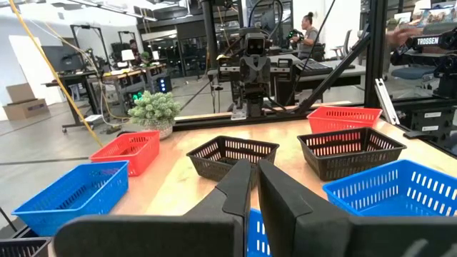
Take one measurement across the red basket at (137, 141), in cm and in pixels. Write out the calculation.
Physical size ≈ 15.3 cm
Opposite edges: (90, 158), (157, 152)
Apparent size = √((157 − 90)² + (158 − 152)²) = 67 px
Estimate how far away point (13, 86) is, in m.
4.43
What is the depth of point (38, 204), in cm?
37.2
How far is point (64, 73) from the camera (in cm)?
355.0
